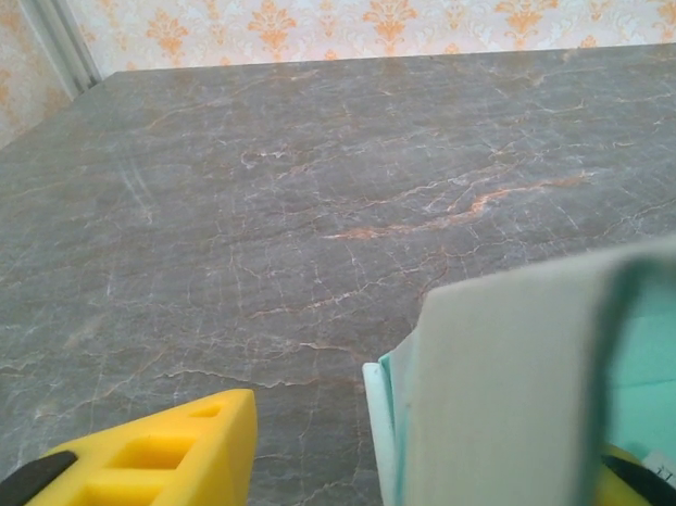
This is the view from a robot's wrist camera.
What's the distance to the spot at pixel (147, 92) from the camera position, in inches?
It's roughly 19.2 in from the lens.

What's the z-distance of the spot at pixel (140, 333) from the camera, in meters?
About 0.221 m.

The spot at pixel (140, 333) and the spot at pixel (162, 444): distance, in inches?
I get 6.6 in.

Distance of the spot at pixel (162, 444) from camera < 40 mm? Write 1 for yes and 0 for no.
0

